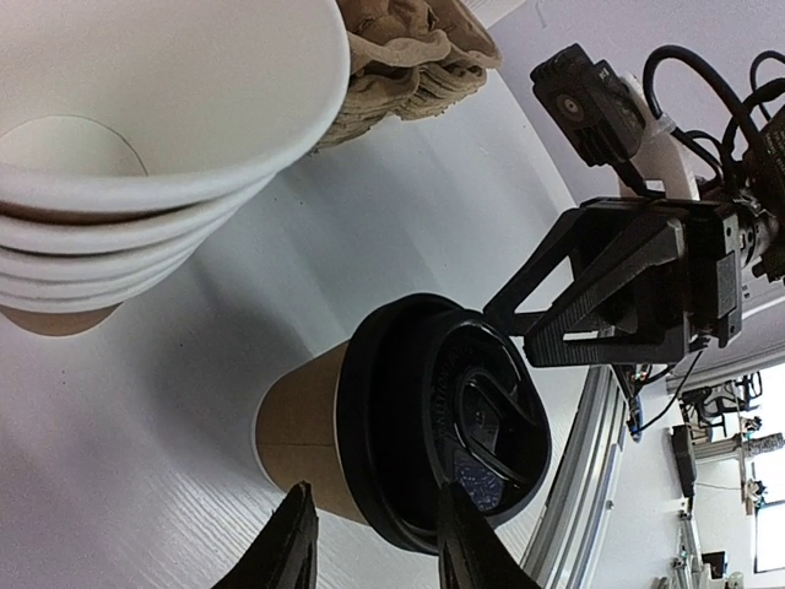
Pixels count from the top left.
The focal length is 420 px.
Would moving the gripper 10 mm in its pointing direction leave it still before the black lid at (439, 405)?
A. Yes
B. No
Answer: A. Yes
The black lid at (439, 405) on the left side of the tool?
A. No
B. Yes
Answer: A. No
